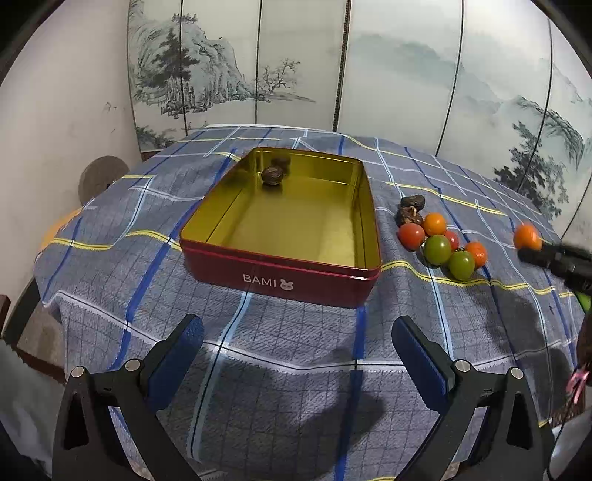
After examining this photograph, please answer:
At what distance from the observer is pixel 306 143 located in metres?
0.445

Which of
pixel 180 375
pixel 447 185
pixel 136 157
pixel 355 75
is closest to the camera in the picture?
pixel 180 375

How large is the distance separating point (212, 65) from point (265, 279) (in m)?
1.345

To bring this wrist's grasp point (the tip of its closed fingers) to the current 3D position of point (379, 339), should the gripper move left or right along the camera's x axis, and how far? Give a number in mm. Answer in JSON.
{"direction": "right", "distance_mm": 64}

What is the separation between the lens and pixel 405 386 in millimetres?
132

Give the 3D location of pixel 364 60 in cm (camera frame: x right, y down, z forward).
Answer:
(27.3, -76.7, 64.9)

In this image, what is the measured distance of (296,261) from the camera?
0.541 ft

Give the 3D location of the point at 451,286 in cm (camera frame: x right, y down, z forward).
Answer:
(18.0, 4.2, 21.8)

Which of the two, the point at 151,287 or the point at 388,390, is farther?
the point at 151,287

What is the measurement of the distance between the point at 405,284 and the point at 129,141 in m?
1.914

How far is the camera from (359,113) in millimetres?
822

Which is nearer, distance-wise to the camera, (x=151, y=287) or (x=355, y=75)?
(x=151, y=287)

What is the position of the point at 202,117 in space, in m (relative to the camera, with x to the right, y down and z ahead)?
(-0.576, -0.816, 1.130)

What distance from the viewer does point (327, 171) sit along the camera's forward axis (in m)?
0.351

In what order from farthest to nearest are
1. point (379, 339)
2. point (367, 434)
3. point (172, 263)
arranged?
point (172, 263), point (379, 339), point (367, 434)

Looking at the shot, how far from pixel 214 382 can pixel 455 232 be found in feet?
1.179

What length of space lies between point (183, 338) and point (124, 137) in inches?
72.92

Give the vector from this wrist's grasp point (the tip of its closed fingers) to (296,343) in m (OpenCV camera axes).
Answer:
(0.000, 0.036, 0.031)

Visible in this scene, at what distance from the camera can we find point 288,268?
170 mm

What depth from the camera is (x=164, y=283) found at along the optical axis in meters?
0.193

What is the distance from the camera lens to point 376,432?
0.365ft

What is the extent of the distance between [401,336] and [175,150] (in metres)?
0.595

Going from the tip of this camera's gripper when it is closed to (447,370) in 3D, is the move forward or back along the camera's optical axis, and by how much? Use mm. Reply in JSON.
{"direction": "back", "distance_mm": 71}

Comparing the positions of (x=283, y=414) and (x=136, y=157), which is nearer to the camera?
(x=283, y=414)

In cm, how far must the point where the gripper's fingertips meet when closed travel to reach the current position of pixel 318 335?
5.4

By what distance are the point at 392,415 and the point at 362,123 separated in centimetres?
101.7

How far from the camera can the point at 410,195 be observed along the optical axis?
1.163 ft
